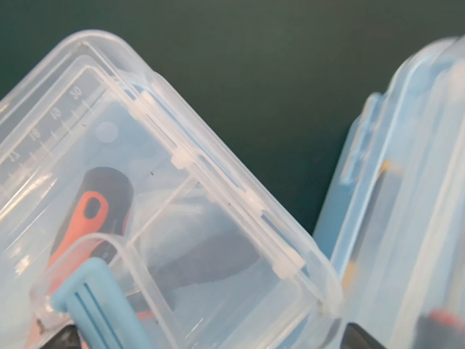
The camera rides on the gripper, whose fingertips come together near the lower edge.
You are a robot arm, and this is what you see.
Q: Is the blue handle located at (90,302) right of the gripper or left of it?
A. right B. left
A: B. left
